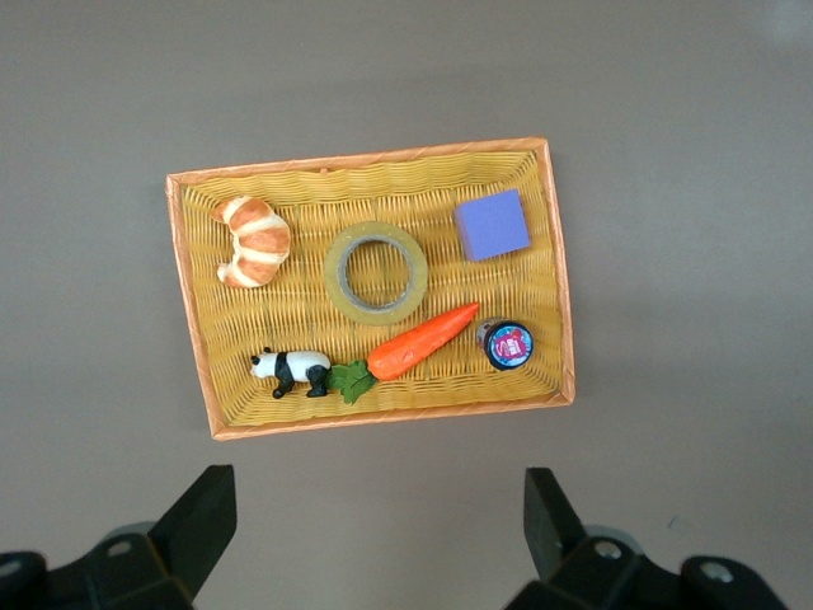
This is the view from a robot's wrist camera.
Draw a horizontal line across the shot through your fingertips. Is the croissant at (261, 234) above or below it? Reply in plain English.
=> In the shot, the croissant at (261, 234) is above the fingertips.
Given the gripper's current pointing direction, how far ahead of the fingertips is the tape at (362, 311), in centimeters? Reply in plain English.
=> For the fingertips to be even with the tape at (362, 311), the arm must advance 36.8 cm.
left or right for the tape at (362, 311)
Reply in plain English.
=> With the gripper as reference, the tape at (362, 311) sits to the left.
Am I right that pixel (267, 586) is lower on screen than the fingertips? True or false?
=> True.
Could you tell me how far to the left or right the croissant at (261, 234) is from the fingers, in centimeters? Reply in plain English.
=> The TCP must translate sideways to align with the croissant at (261, 234), by 14.7 cm to the left.
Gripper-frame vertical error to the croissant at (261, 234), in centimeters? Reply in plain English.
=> The gripper's vertical error to the croissant at (261, 234), expressed in its own frame, is 11.1 cm up.
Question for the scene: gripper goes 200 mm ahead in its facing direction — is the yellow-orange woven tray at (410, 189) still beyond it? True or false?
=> True
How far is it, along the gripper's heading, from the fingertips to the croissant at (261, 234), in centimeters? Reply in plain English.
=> Along where the gripper points, the separation between its tips and the croissant at (261, 234) is 36.2 cm.
